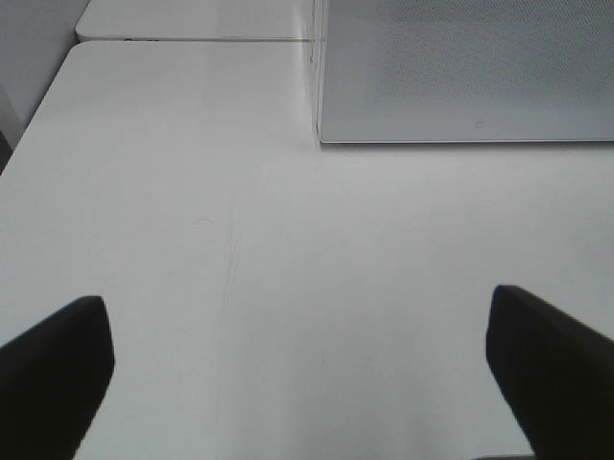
If I'm the end effector, what's the offset to the microwave @ x=410, y=71 from my fingertips, in meters? Reply in plain English. -> In the tool frame, the microwave @ x=410, y=71 is offset from the fingertips by 0.110 m right, 0.033 m up and 0.387 m forward.
